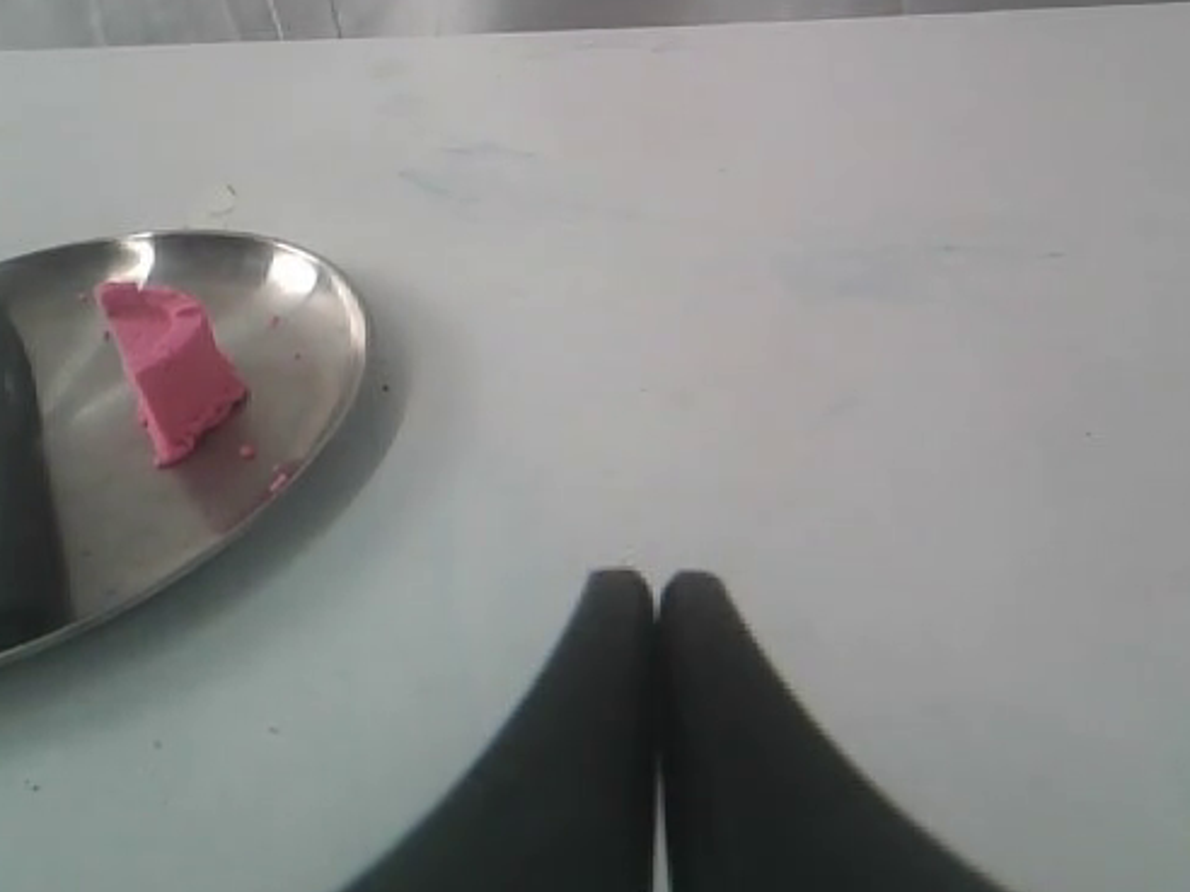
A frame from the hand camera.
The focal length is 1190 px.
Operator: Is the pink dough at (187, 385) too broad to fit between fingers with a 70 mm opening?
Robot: no
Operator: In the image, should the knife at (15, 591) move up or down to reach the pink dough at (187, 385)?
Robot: up
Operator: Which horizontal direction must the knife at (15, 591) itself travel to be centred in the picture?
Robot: right
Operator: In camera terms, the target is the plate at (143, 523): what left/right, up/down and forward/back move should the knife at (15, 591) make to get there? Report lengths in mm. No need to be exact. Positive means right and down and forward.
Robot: [24, -15, 39]
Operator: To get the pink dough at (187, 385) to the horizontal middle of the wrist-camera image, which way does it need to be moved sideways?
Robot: right
